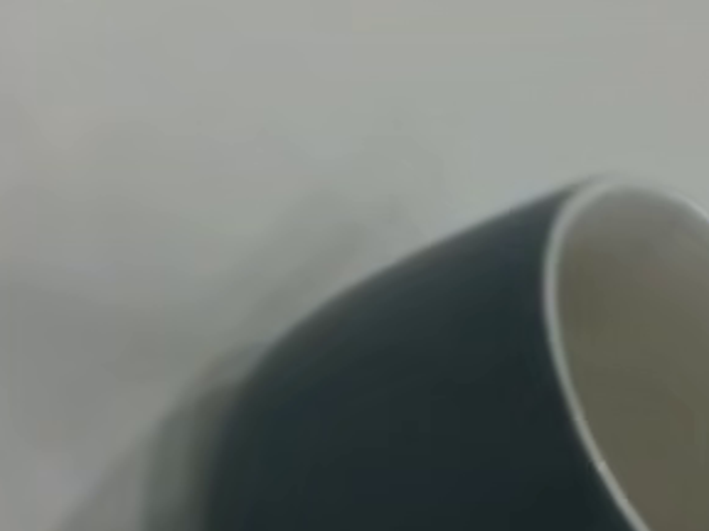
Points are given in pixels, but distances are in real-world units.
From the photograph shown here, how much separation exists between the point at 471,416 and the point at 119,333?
0.284ft

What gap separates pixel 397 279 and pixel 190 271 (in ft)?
0.21

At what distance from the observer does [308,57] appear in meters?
0.37

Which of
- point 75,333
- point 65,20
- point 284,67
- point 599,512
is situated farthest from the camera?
point 284,67

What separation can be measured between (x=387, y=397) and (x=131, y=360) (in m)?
0.07

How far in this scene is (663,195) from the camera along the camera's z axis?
0.26 metres

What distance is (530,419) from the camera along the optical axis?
22.4 cm

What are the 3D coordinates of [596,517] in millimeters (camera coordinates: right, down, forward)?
(36, 37, 219)

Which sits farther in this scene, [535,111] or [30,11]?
[535,111]

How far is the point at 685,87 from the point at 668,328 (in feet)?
0.74

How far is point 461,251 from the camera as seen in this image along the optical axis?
25.1 centimetres

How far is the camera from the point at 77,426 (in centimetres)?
27.4

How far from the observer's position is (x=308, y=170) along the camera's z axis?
348 millimetres

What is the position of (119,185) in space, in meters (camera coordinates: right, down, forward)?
(-0.046, -0.015, 0.308)

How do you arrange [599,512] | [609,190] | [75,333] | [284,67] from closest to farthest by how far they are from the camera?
[599,512], [609,190], [75,333], [284,67]

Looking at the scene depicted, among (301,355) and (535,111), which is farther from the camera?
(535,111)

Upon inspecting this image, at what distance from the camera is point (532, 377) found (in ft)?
0.74

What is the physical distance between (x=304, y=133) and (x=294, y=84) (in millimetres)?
13

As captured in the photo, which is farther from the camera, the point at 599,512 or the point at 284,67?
the point at 284,67

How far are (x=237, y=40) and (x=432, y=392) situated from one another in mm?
142

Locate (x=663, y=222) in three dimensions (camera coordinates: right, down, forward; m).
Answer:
(0.055, -0.008, 0.268)

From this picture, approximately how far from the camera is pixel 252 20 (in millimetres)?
359

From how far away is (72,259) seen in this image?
0.29 m
